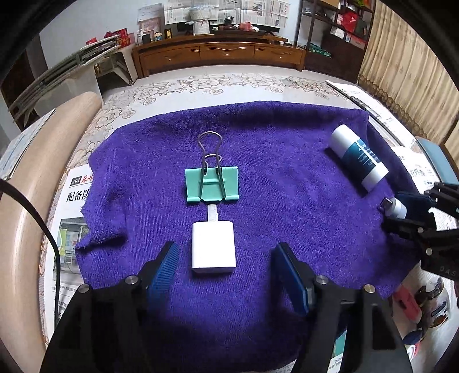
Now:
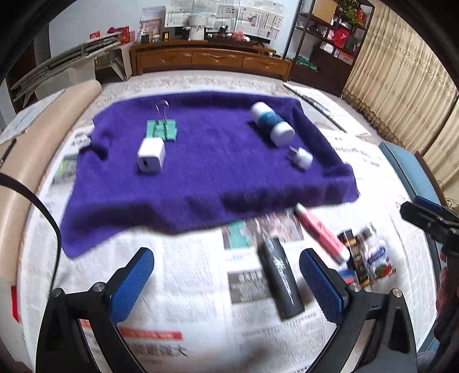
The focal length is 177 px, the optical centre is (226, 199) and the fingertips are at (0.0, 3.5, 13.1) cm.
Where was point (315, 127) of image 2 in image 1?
[395, 155]
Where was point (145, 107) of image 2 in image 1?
[169, 132]
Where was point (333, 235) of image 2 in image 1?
[415, 302]
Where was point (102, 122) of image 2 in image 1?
[103, 173]
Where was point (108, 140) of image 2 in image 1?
[120, 205]
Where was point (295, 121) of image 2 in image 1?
[370, 144]
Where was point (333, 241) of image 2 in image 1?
[414, 308]
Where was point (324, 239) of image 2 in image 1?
[409, 310]
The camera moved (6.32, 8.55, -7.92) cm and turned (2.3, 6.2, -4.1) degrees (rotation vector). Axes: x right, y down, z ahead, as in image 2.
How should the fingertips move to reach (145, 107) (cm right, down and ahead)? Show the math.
Match in image 1: (169, 132)
Lens distortion: too large to triangulate
Estimated depth ≈ 23.7 cm
Right of the camera ≈ -13.1 cm
Down from the camera ≈ -15.0 cm
From the fingertips = (right, down, depth) - fingertips = (-13.1, -15.0, 23.7) - (0.0, 3.5, 13.1) = (-13.1, -18.5, 10.6) cm
Would closing now pinch that exact spot? no
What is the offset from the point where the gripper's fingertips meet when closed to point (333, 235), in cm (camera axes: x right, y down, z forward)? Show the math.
Match in image 1: (415, 302)
Lens distortion: too large to triangulate
Estimated depth ≈ 16.8 cm
Right of the camera ≈ 11.9 cm
Down from the camera ≈ 4.0 cm
From the fingertips = (right, down, depth) - fingertips = (11.9, 4.0, 16.8) - (0.0, 3.5, 13.1) = (11.9, 0.5, 3.7) cm
Would closing now pinch that exact spot? no
